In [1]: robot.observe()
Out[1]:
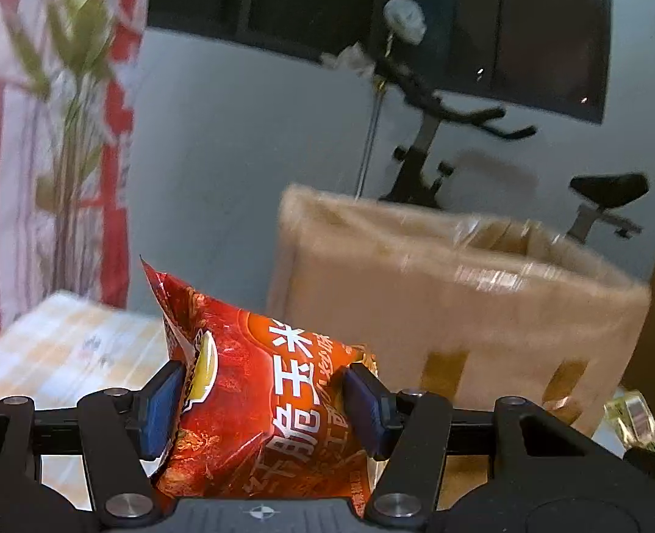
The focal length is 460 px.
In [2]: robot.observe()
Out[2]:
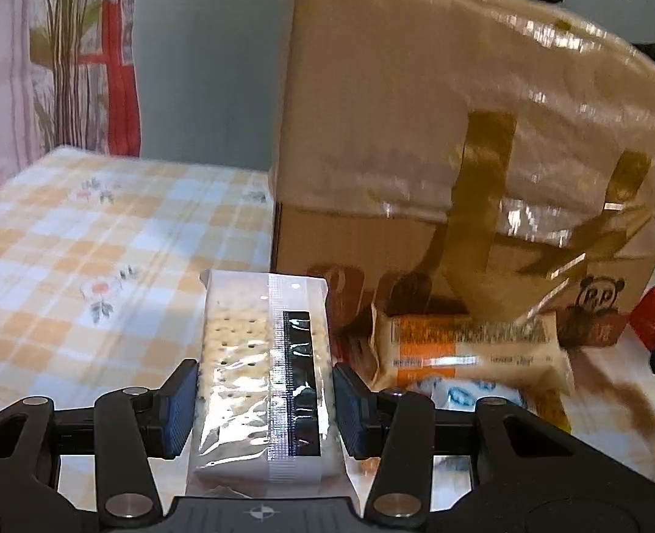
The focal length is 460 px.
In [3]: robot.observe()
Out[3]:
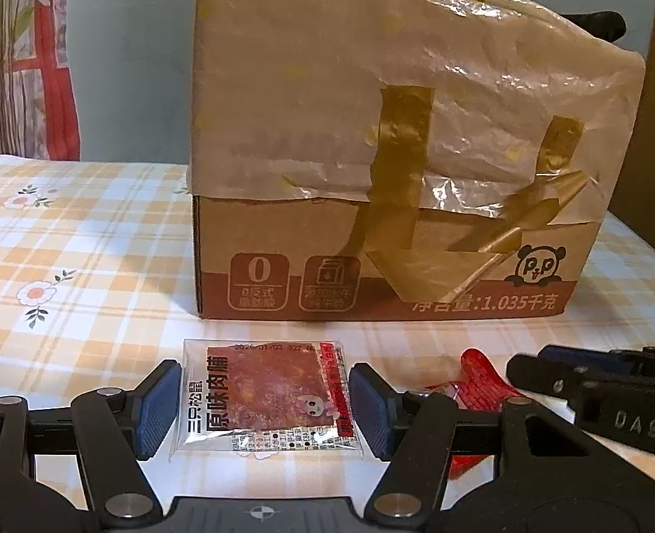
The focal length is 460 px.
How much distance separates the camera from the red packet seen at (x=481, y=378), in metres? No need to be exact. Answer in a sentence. The camera sees the red packet seen at (x=481, y=378) at a depth of 0.25 m.
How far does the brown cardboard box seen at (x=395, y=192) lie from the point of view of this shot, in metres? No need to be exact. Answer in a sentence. Along the camera's viewing axis, the brown cardboard box seen at (x=395, y=192) is 0.25 m out.
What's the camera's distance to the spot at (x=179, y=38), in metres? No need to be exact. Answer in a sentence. In camera coordinates, the spot at (x=179, y=38) has a depth of 1.13 m.
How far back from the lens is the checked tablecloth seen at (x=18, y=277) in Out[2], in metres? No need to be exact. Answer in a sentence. The camera's distance to the checked tablecloth seen at (x=18, y=277) in Out[2] comes out to 0.29 m.
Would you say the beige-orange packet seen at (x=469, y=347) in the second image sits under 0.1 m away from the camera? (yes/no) no
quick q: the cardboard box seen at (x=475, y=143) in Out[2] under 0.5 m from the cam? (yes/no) yes
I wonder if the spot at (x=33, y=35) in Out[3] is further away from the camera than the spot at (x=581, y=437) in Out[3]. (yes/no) yes
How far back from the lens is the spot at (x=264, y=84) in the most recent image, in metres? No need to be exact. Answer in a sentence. Looking through the camera, the spot at (x=264, y=84) in the most recent image is about 0.21 m away.
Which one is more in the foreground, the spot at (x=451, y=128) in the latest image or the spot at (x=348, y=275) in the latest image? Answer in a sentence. Measured from the camera, the closer of the spot at (x=451, y=128) in the latest image and the spot at (x=348, y=275) in the latest image is the spot at (x=451, y=128) in the latest image.
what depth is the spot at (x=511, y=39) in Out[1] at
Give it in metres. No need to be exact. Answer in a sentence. The spot at (x=511, y=39) in Out[1] is at a depth of 1.49 m.
